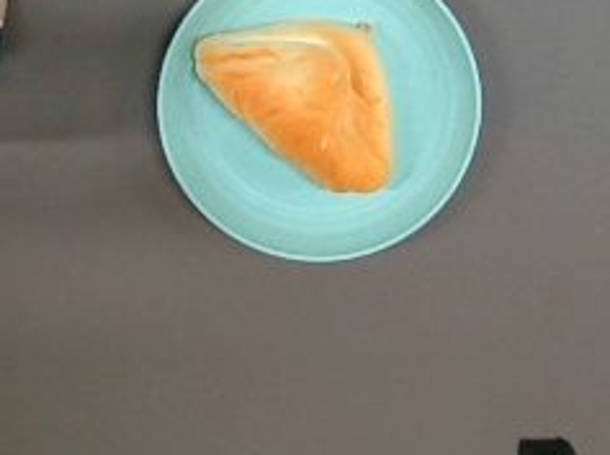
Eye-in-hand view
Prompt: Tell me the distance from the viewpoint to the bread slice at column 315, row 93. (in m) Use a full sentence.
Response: The distance from the camera to the bread slice at column 315, row 93 comes out to 0.582 m.

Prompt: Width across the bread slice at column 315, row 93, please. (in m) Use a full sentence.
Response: Side to side, the width of the bread slice at column 315, row 93 is about 0.098 m.

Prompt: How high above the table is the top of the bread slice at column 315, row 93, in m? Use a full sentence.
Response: The top of the bread slice at column 315, row 93 is 0.048 m above the table.

